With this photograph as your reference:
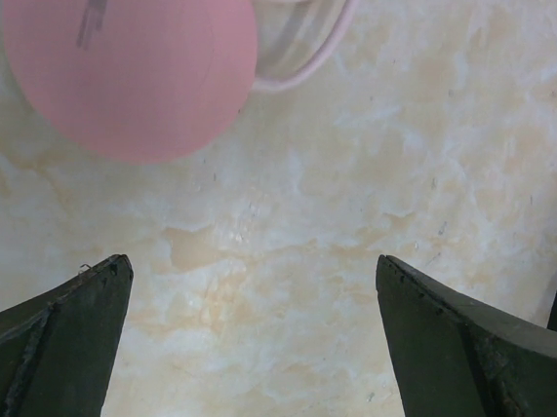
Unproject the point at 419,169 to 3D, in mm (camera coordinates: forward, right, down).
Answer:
(298, 97, -27)

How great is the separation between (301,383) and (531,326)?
0.794 feet

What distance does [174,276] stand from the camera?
0.25m

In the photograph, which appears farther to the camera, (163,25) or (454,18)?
(454,18)

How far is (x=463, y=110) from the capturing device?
11.83 inches

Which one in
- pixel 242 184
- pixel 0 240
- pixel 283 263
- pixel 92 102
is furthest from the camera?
pixel 283 263

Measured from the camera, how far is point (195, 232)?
24.4cm

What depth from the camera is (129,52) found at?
0.590ft

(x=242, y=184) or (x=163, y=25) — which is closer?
(x=163, y=25)

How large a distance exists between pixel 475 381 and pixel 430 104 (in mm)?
235

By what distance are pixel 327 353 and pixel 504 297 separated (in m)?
0.17

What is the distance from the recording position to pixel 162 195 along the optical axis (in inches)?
9.09

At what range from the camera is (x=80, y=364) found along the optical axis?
10.2 centimetres

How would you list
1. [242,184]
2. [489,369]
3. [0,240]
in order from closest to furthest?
[489,369]
[0,240]
[242,184]

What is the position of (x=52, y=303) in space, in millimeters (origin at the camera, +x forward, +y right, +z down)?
(95, -53, 22)

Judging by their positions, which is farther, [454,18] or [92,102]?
[454,18]

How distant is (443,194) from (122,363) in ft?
0.81

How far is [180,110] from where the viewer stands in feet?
0.65

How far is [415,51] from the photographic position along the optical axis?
27.2cm

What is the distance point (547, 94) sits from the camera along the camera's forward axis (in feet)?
1.08

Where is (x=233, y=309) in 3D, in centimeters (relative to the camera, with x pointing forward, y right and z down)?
(26.7, -2.9, 6.4)

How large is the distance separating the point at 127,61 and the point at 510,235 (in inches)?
12.59

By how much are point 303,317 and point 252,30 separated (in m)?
0.19
